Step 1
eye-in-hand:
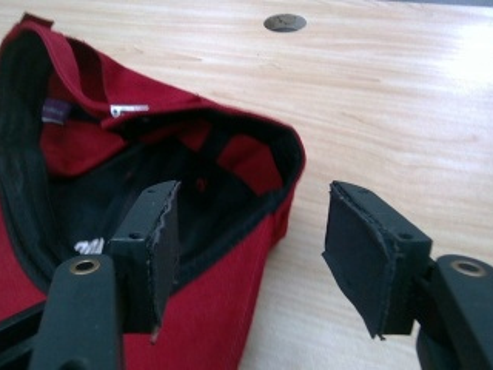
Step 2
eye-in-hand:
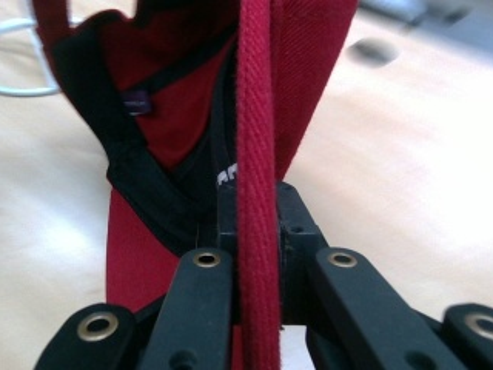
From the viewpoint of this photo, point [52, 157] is 9.6 in away.
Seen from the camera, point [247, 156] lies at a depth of 3.0 in.
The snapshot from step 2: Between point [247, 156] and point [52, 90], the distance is 11.2 in.
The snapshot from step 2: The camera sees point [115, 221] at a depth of 8.4 in.
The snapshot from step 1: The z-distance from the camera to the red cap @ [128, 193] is 8.6 in.
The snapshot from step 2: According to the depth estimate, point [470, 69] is 15.5 in from the camera.
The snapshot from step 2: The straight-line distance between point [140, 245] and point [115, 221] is 1.1 in.
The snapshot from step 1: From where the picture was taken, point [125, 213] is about 8.2 in away.
